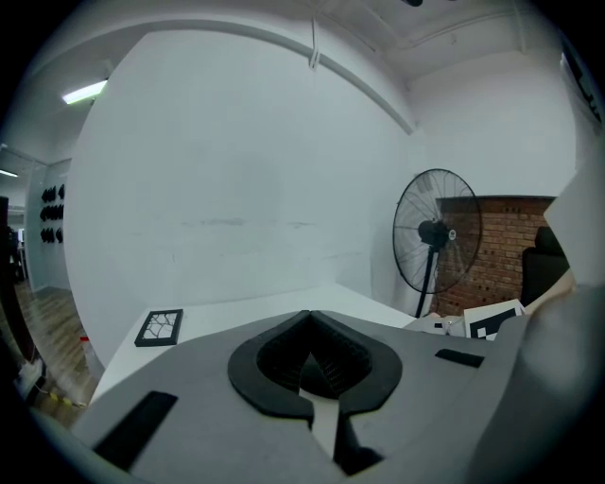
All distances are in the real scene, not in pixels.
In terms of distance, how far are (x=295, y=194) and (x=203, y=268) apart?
16.88 inches

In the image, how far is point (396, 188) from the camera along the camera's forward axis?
96.4 cm

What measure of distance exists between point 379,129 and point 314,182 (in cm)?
82.6

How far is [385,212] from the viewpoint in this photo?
2.899 feet

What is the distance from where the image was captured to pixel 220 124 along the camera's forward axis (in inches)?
14.86

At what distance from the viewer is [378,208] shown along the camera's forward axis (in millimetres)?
839

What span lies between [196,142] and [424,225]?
1229mm

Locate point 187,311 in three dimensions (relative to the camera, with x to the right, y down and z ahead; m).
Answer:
(-0.364, 0.218, 0.342)

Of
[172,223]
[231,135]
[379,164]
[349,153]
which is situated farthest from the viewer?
[379,164]

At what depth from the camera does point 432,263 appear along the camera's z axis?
2.481 feet

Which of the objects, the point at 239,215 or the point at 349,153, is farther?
the point at 349,153

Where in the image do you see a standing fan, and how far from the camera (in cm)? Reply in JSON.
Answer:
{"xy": [435, 237], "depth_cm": 68.4}

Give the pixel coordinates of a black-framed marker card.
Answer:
[158,328]

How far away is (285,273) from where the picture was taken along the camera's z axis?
55.2 cm

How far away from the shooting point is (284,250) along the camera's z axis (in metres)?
0.545

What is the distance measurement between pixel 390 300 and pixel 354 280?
55.2 centimetres

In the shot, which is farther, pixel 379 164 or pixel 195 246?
pixel 379 164

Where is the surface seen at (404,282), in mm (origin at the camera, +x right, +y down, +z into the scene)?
(890, 370, 1111)

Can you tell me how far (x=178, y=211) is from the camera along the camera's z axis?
1.159 ft
